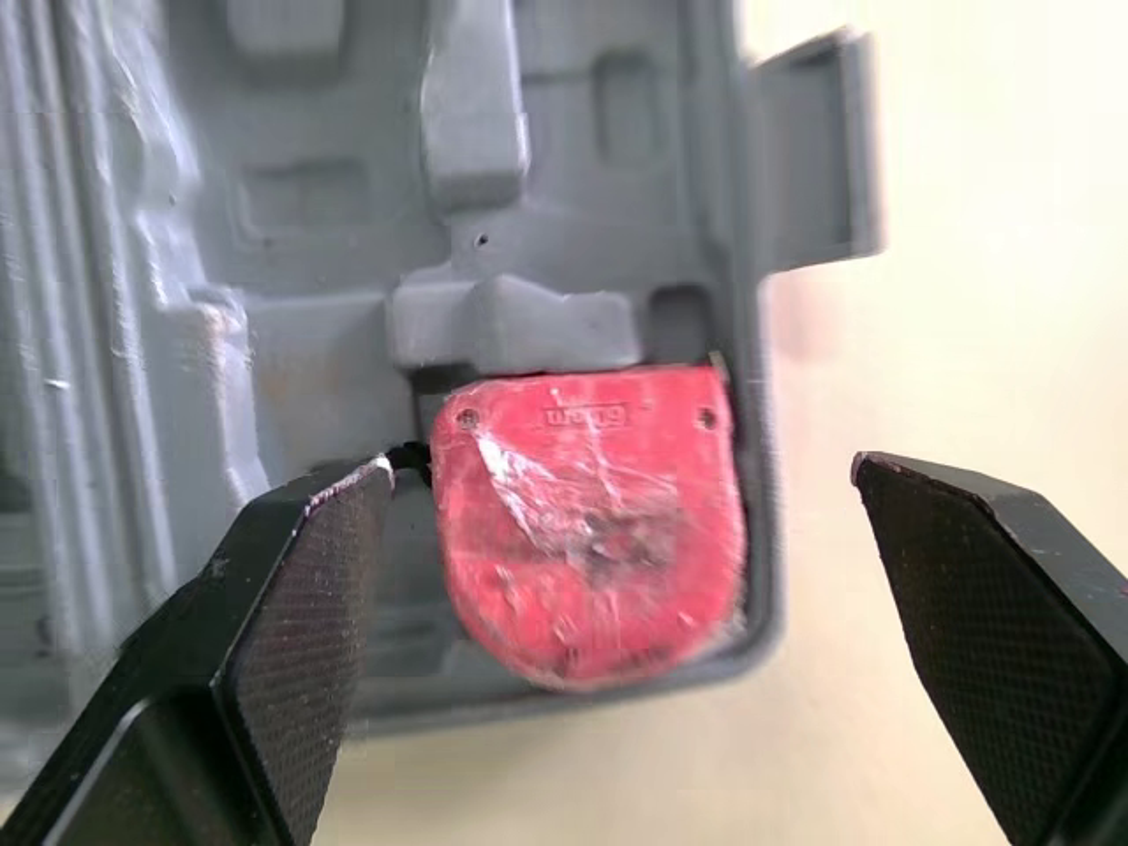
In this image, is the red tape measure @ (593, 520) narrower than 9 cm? Yes.
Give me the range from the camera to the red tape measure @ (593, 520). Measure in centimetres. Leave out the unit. 12.5
